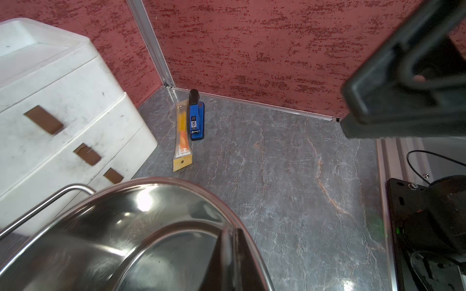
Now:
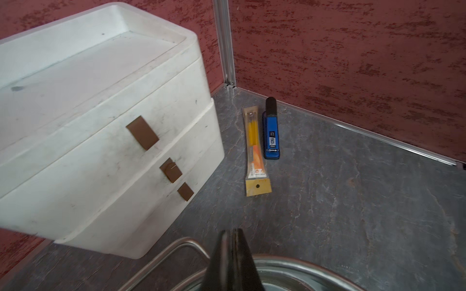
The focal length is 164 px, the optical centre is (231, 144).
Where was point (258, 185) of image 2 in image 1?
[182, 161]
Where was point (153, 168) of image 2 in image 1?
[65, 152]
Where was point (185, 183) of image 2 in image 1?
[111, 168]
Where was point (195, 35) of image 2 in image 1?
[88, 39]
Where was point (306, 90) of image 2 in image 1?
[229, 81]
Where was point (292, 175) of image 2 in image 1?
[212, 149]
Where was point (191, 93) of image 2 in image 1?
[95, 87]
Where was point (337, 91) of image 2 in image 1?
[249, 78]
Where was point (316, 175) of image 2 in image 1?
[231, 145]
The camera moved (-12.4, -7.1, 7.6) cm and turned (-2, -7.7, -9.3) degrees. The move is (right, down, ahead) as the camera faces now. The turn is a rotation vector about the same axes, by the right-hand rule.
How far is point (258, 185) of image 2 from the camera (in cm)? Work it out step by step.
In image 1: (182, 161)
Lens distortion: small
With the camera's turn undone = (182, 161) rotated by (2, 7.7, 9.3) degrees = (204, 149)
Parallax in x = 204 - 258 = -54 px
Pixels from centre = 204 - 231 = -27 px
Depth = (focal length * move right - pixels from centre * move ahead) / parallax = (164 * (-12.4) - (-27) * 7.6) / (-54) = (-2033.6 - (-205.2)) / (-54) = -1828.4 / (-54) = 33.9 cm
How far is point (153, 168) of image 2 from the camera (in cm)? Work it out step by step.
In image 1: (65, 152)
Lens distortion: small
With the camera's turn undone = (65, 152) rotated by (2, 7.7, 9.3) degrees = (105, 123)
Parallax in x = 105 - 153 = -48 px
Pixels from centre = 105 - 231 = -126 px
Depth = (focal length * move right - pixels from centre * move ahead) / parallax = (164 * (-12.4) - (-126) * 7.6) / (-48) = (-2033.6 - (-957.6)) / (-48) = -1076 / (-48) = 22.4 cm
